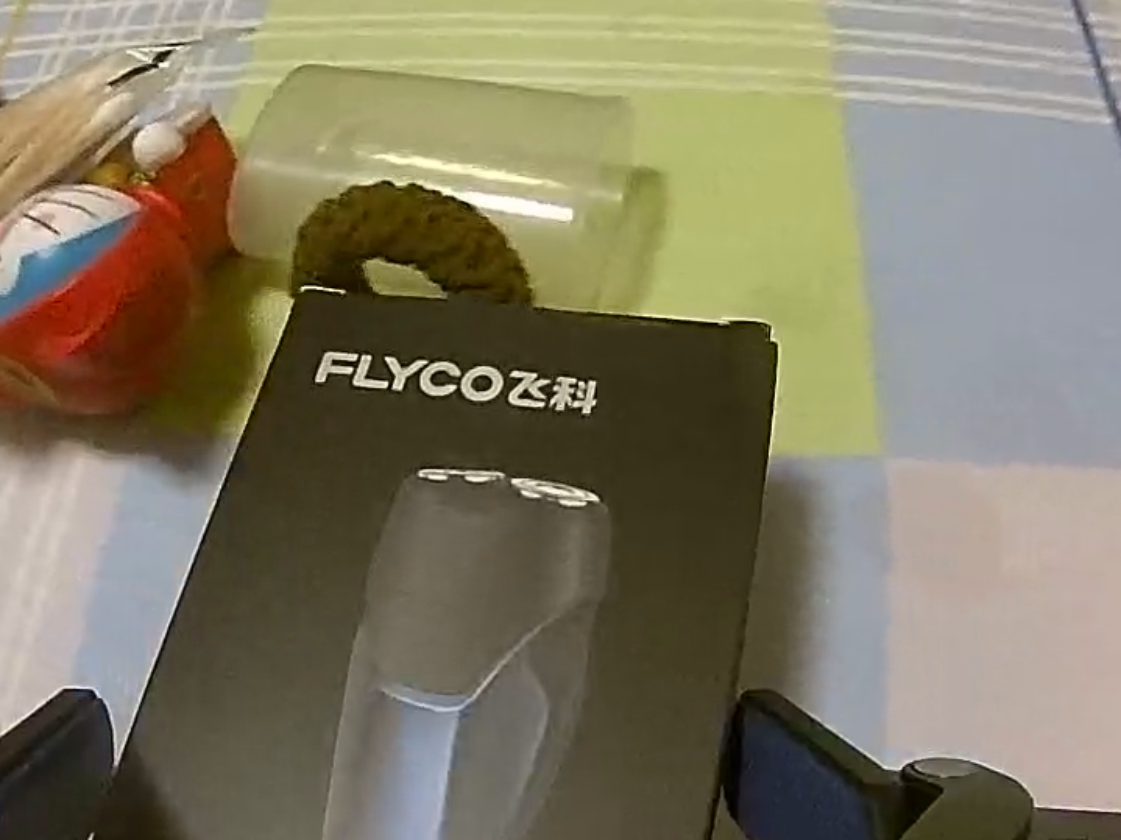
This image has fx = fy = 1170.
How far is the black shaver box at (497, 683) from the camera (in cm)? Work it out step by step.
True size: about 6.7 cm
Endpoints: (164, 637), (726, 716)
Size in pixels = sqrt((726 - 164)^2 + (716 - 637)^2) = 568 px
Distance from the camera = focal length * true size / size in pixels = 1170 * 6.7 / 568 = 13.8 cm
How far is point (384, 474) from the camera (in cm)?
14.7
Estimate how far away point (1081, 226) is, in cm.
23.2
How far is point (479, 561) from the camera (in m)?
0.136
